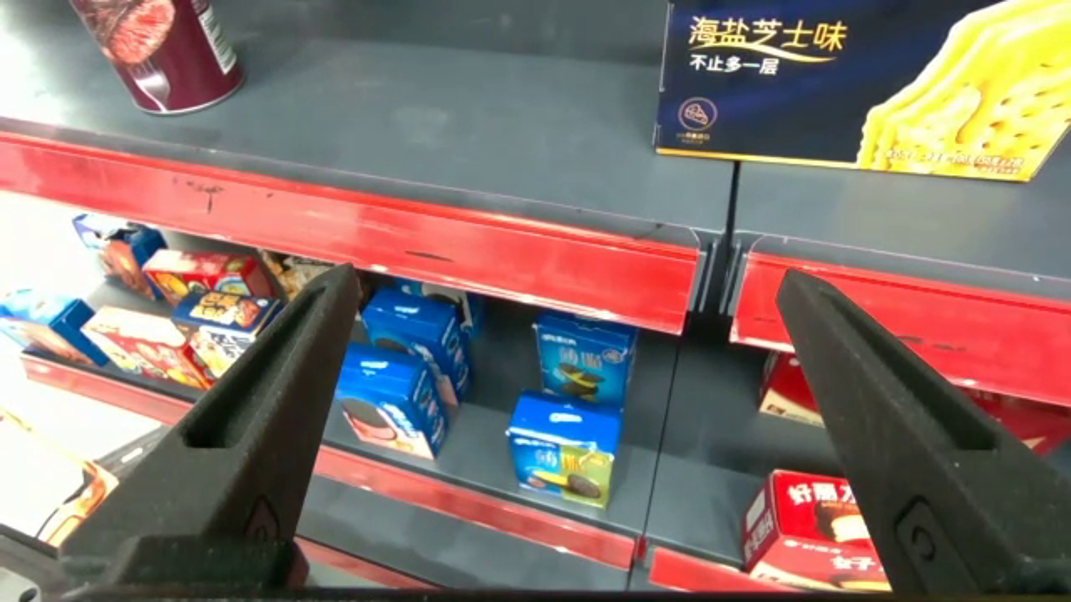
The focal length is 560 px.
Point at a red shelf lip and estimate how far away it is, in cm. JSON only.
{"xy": [526, 260], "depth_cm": 26.9}
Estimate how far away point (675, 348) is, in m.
0.67
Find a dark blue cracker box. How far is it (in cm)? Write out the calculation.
Location: (563, 433)
Edges: (508, 436), (613, 459)
Apparent size = sqrt((613 - 508)^2 + (459 - 436)^2) = 107 px
True size ≈ 9.5 cm
Distance = focal length * true size / apparent size = 560 * 9.5 / 107 = 49.7 cm
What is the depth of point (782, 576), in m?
0.49
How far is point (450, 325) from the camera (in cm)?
56.6
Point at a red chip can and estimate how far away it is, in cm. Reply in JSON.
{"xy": [164, 47], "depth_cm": 30.6}
